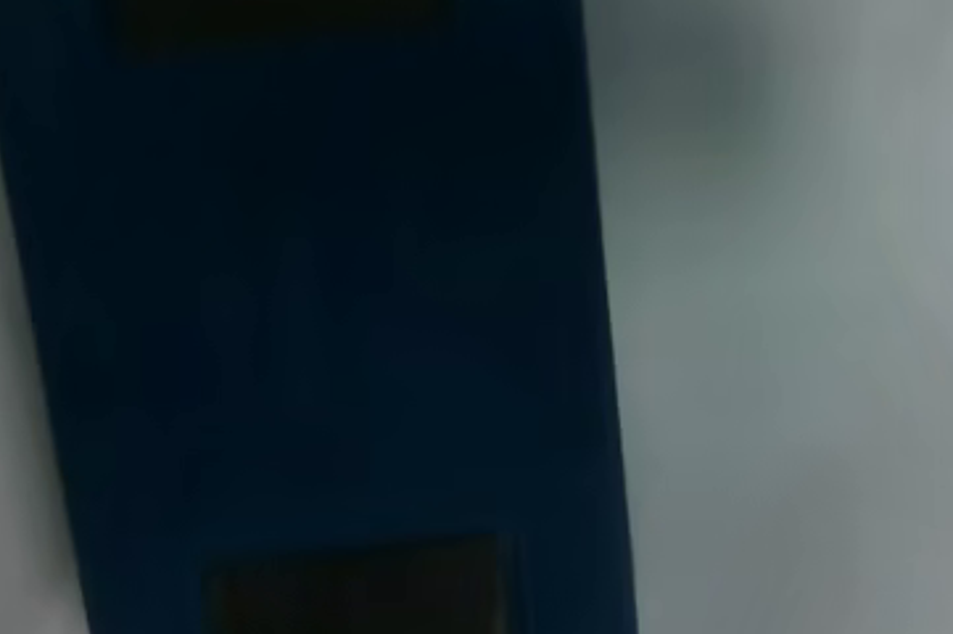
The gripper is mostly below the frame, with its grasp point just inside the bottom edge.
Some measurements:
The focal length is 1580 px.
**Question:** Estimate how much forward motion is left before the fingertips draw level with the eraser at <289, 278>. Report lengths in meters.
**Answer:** about 0.040 m

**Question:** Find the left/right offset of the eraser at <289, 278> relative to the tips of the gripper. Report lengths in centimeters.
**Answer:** left by 2.8 cm

